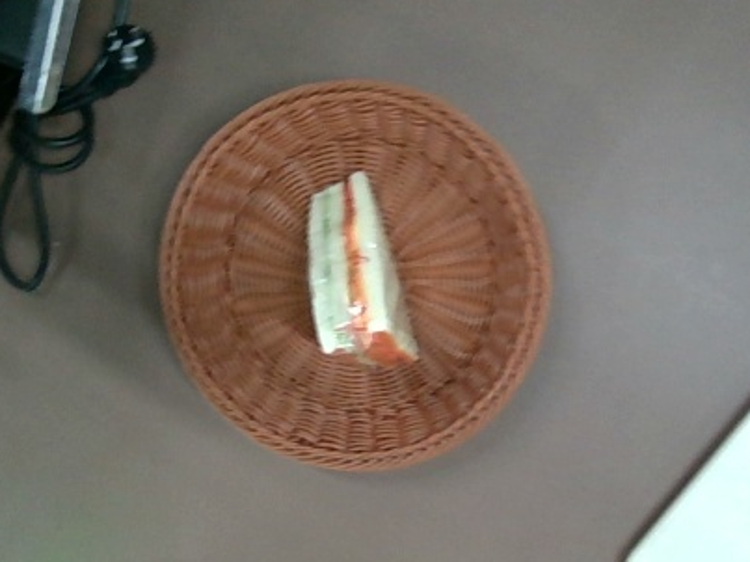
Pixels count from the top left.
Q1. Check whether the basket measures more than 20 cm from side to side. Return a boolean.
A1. true

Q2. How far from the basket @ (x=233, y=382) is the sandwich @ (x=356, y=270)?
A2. ~15.6 cm

